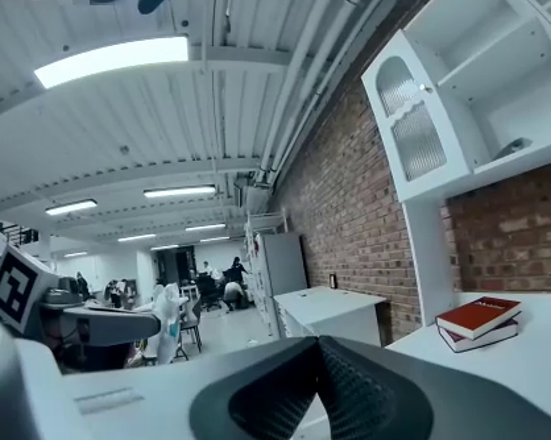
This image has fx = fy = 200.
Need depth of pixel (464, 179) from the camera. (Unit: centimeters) About 42.1 cm
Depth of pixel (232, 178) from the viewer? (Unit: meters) About 3.876 m
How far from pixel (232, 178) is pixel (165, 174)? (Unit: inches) About 48.3 in
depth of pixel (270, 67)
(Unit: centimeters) About 148.9 cm
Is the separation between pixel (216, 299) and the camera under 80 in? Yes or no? No
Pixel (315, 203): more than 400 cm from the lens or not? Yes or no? No
